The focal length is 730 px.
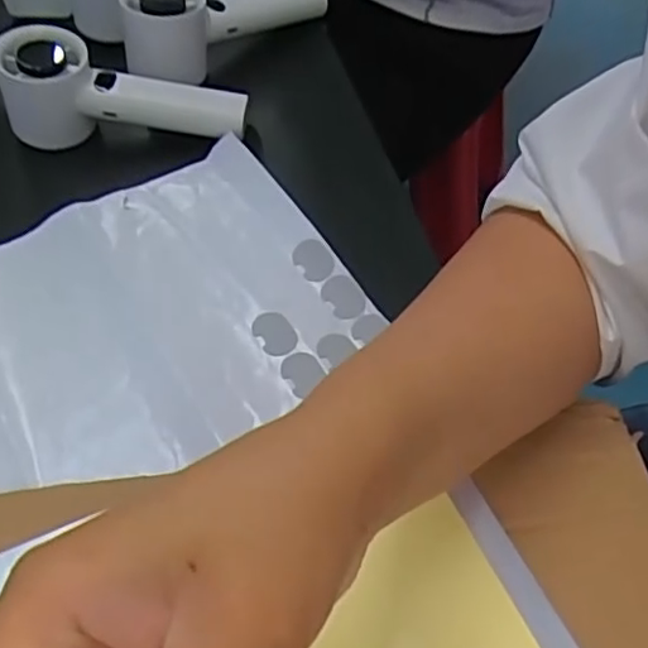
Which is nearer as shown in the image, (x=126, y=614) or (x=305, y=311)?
(x=126, y=614)

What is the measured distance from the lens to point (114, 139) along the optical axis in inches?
19.33

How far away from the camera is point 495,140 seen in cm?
115.2

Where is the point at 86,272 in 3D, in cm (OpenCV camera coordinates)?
(-13.6, -2.9, 42.0)

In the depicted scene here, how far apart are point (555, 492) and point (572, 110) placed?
0.179 meters

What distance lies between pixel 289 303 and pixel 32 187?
0.213 m

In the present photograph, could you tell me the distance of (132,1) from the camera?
0.485 meters

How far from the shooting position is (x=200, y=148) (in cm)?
49.0

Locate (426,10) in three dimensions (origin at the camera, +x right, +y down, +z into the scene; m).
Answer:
(0.117, -0.358, 0.851)

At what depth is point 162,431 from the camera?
361 mm

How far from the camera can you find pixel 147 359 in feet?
1.255

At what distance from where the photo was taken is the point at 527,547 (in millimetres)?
318

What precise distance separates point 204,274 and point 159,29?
189mm

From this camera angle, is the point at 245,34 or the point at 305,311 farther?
the point at 245,34

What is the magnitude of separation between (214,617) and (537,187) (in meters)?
0.258

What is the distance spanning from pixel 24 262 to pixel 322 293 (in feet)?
0.561

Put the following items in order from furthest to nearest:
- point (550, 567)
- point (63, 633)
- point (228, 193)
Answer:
1. point (228, 193)
2. point (550, 567)
3. point (63, 633)

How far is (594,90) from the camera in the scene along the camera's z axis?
35.1cm

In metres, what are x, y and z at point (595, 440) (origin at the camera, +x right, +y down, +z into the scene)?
(0.130, 0.056, 0.347)

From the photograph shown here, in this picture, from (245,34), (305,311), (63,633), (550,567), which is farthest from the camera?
(245,34)

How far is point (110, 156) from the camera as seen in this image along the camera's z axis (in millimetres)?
500

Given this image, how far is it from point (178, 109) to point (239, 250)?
0.112 metres

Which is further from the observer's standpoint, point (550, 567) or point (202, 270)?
point (202, 270)
